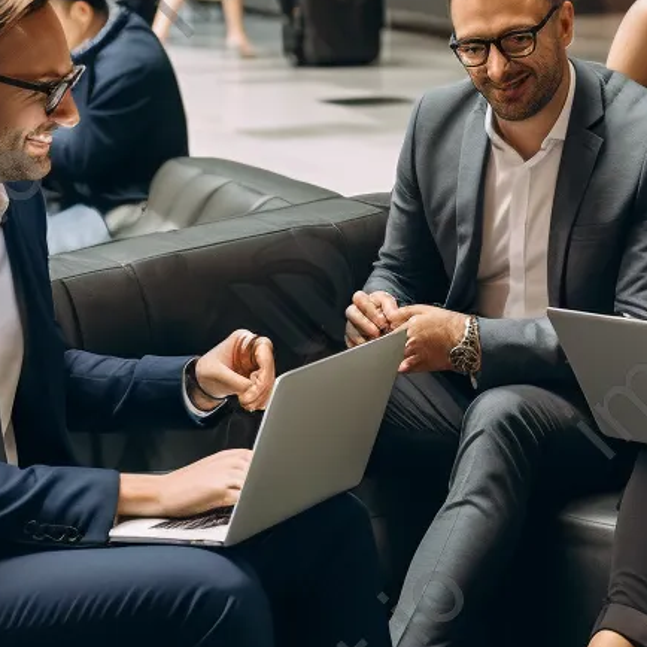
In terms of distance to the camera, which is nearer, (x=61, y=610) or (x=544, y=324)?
(x=61, y=610)

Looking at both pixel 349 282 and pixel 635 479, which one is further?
pixel 349 282

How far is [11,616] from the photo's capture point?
8.08 feet

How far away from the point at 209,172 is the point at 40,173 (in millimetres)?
1832

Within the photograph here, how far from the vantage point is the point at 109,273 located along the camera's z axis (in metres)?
3.40

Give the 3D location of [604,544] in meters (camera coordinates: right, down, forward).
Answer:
(0.41, 0.32, 2.98)

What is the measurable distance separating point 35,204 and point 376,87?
8.17m

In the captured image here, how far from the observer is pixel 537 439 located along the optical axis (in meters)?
3.07

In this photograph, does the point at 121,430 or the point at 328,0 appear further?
the point at 328,0

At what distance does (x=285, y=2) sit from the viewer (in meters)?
12.5

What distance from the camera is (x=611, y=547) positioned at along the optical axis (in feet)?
9.72

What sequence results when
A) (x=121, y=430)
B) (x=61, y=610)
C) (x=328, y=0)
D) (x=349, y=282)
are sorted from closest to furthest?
(x=61, y=610)
(x=121, y=430)
(x=349, y=282)
(x=328, y=0)

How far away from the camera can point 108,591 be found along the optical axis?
246 cm

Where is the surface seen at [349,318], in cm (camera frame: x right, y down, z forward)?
(4, -1, 329)

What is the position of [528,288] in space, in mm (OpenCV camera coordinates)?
(344, -58, 3408)

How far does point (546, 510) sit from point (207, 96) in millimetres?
7939

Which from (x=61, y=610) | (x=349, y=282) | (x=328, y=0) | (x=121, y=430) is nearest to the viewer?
(x=61, y=610)

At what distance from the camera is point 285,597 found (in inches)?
109

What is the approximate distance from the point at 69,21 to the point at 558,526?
90.2 inches

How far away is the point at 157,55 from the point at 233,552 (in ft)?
7.66

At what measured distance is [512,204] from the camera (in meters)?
3.39

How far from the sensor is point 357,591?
2.72 m

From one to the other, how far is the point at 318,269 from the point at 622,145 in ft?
2.13
